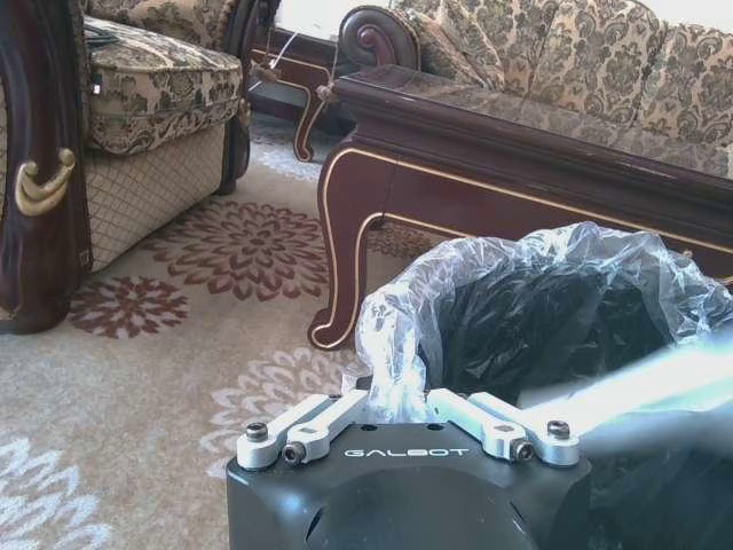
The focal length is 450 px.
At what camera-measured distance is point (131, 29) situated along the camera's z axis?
98.9cm

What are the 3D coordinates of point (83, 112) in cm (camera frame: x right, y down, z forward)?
(-44.9, -26.6, 70.4)

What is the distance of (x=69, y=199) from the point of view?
2.353ft

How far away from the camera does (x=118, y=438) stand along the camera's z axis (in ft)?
2.058

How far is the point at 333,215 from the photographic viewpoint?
774 millimetres

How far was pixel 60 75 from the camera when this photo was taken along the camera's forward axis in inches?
25.08

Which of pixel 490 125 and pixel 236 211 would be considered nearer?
pixel 490 125

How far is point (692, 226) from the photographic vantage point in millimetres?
698

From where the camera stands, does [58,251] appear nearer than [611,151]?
No

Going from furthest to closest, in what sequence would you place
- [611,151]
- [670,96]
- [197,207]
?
[670,96] > [197,207] > [611,151]

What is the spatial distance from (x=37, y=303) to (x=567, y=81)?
224.8 centimetres

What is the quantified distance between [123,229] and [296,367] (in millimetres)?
462

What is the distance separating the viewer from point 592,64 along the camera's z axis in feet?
6.818

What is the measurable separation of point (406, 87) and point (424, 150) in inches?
5.18

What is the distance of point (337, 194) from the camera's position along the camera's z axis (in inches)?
29.67

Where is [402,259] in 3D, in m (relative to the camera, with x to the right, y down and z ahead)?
(0.103, -0.066, 1.349)

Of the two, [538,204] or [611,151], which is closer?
[611,151]

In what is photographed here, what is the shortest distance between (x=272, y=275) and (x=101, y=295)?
1.196 feet

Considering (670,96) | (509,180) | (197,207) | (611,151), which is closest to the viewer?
(611,151)

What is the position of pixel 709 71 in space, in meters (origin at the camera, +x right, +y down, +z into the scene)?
(1.541, -0.949, 2.016)

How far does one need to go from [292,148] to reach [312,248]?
1.009 metres

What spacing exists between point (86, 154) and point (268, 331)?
1.469 ft

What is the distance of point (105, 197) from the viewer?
0.831m
